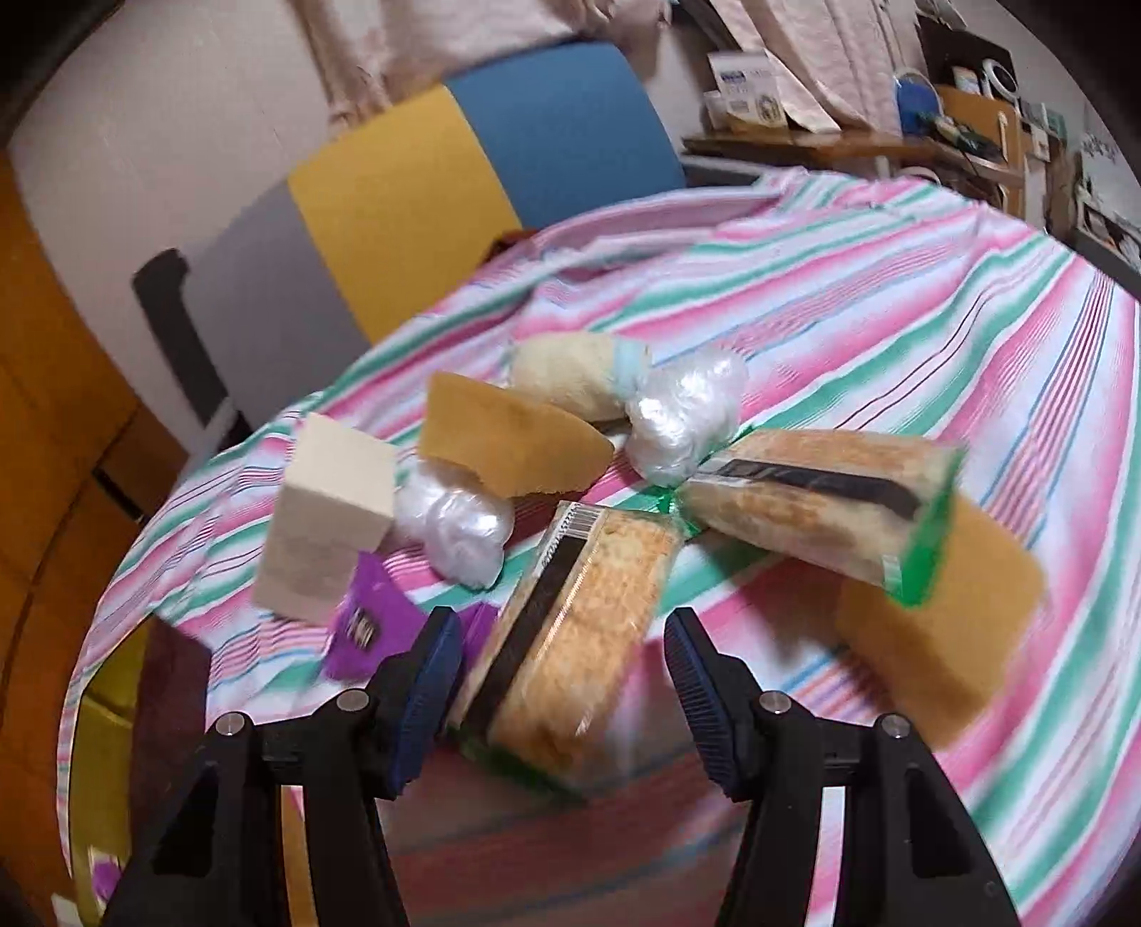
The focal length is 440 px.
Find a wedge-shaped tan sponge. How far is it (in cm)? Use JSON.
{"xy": [520, 446], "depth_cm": 14.5}
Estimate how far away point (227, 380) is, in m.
0.75
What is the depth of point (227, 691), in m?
0.19
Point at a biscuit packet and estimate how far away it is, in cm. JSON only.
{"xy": [533, 706], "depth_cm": 11.8}
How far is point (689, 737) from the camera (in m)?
0.11
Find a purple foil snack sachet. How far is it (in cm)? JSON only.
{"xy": [378, 622], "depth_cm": 14.0}
